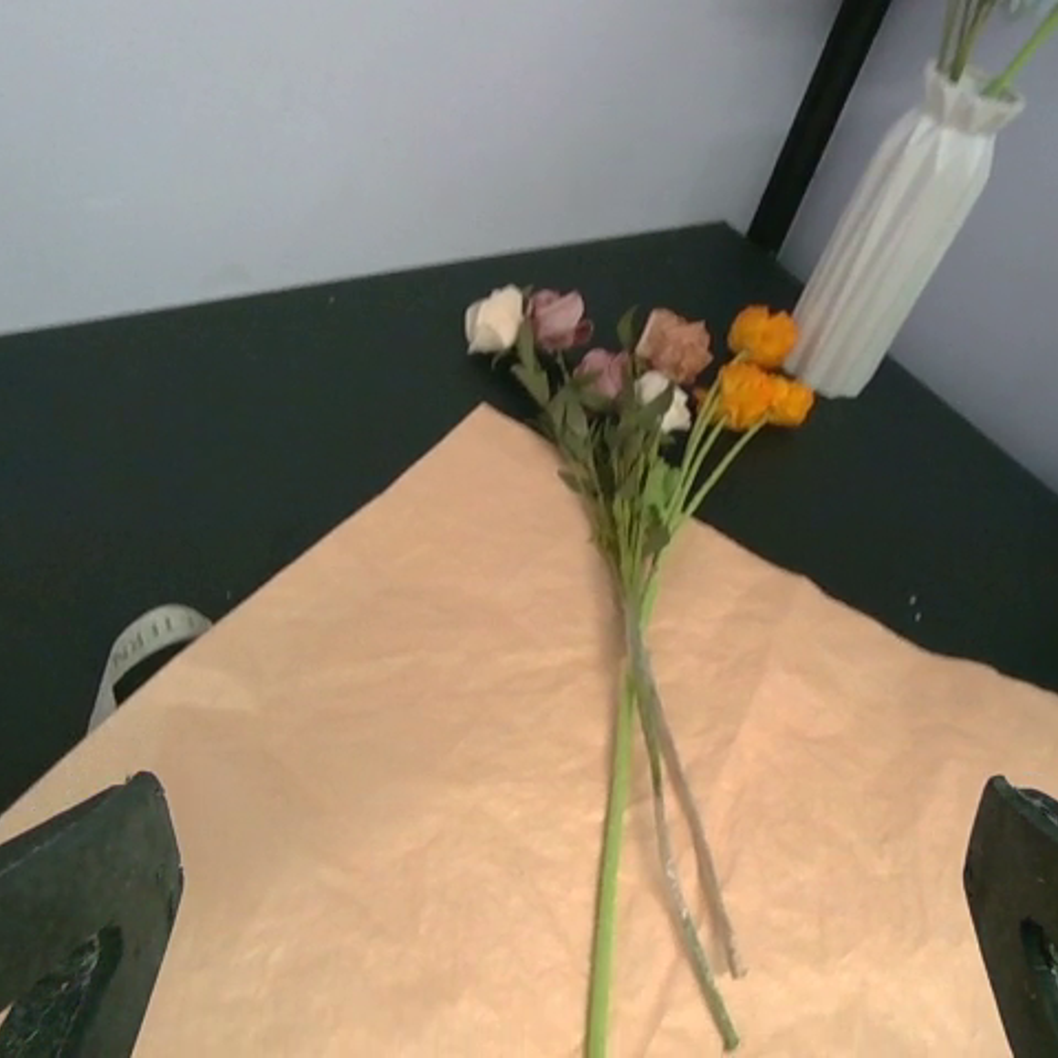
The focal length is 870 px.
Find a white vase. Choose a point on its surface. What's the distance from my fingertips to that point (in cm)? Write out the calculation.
Where the fingertips would meet: pixel (573, 833), depth ≈ 9.6 cm
White vase: pixel (929, 170), depth ≈ 57.5 cm
Forward = object depth - fingertip depth = 57.5 - 9.6 = 47.9 cm
Right of the fingertips ≈ 24.2 cm
Down from the fingertips ≈ -27.8 cm
Straight-line distance = sqrt(forward^2 + right^2 + down^2) = sqrt(47.9^2 + 24.2^2 + (-27.8)^2) = 60.4 cm
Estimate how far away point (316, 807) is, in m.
0.385
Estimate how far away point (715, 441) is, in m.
0.634
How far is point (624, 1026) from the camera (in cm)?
35.8
